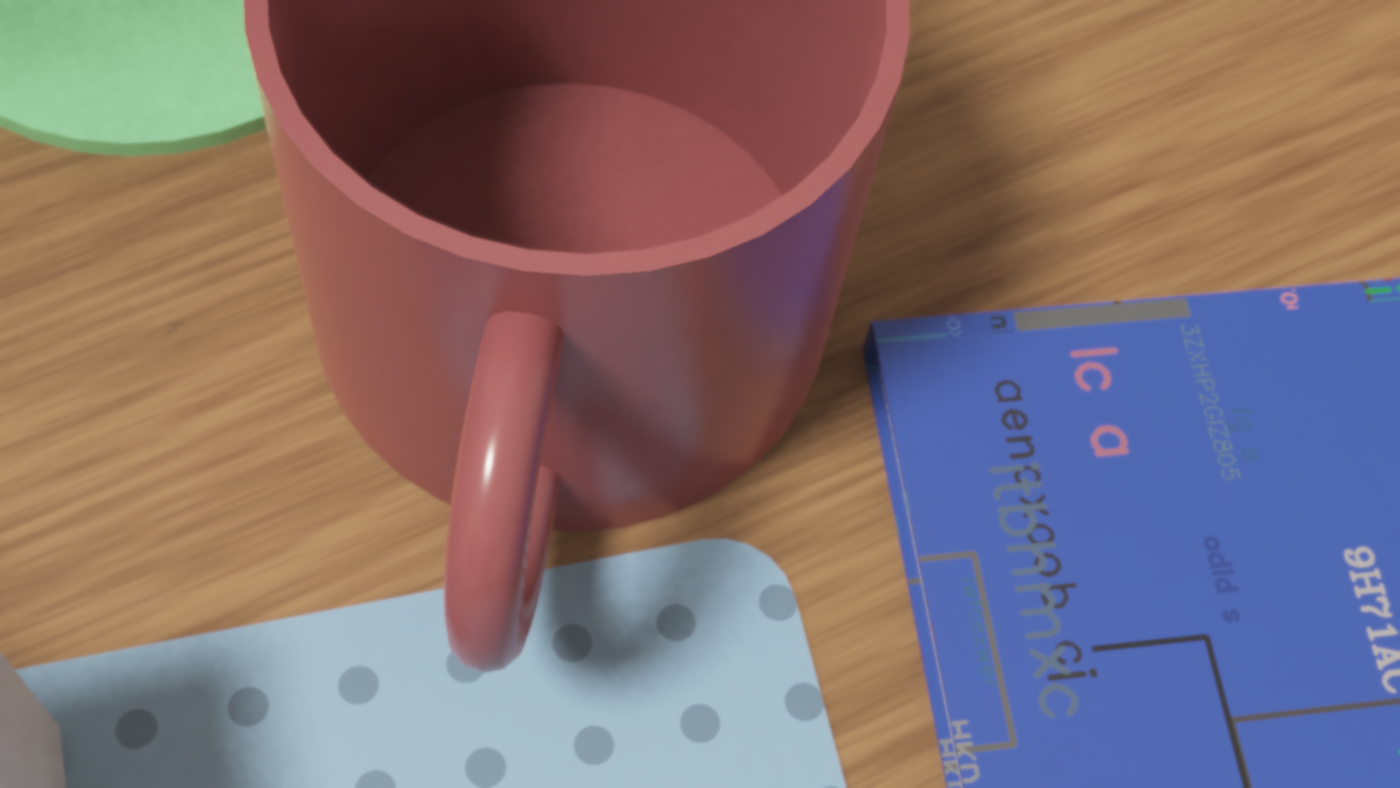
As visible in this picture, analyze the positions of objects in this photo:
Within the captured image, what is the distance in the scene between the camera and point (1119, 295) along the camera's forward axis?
1.061 ft

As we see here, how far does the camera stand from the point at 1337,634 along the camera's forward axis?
28.7 cm

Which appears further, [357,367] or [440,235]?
[357,367]

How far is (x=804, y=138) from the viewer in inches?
11.91

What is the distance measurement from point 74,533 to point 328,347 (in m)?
0.050

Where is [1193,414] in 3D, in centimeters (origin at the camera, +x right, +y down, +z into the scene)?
(7.9, 0.3, 30.2)

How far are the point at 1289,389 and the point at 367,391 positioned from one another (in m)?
0.147

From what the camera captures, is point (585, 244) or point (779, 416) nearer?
point (779, 416)

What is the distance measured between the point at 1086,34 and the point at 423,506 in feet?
0.498

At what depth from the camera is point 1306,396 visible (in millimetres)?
305

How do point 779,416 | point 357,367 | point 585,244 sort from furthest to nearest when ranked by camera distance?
point 585,244
point 779,416
point 357,367

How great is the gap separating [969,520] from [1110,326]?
0.044 metres

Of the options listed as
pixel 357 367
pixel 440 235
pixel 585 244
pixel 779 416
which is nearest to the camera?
pixel 440 235

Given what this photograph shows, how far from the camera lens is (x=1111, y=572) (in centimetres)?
28.9

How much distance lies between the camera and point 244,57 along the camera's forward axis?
32.7 cm

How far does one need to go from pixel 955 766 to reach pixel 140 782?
0.120 metres

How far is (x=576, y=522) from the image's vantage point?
292 mm

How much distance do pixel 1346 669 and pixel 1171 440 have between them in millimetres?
44

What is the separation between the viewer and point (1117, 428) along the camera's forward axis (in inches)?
11.80

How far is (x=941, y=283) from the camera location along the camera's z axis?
322 mm

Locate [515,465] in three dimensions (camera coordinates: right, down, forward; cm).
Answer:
(-2.2, 0.9, 22.5)

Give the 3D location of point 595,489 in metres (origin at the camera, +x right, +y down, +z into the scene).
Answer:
(-0.016, 0.014, 0.282)
